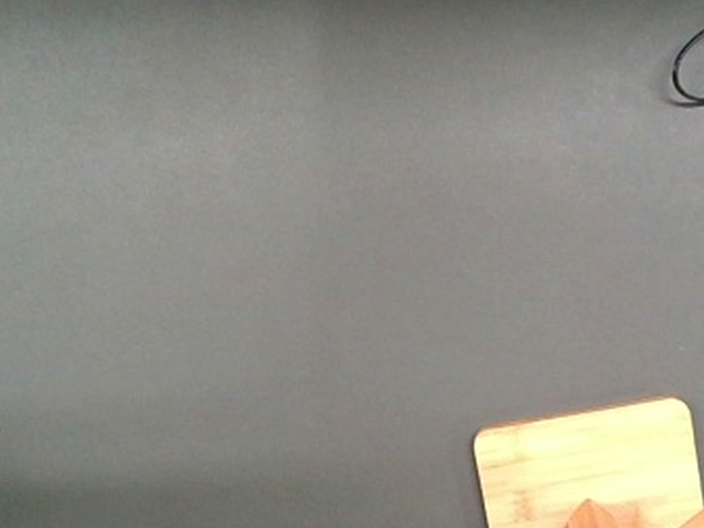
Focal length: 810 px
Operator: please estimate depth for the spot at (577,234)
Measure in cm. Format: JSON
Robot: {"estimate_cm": 58.1}
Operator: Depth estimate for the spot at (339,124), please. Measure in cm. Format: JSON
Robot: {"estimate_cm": 60.4}
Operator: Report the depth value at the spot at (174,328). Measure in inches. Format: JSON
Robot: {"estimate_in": 24.8}
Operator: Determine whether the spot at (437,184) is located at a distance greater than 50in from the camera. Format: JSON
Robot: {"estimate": false}
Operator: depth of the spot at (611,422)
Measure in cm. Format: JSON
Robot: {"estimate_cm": 57.1}
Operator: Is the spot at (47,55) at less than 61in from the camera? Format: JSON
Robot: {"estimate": true}
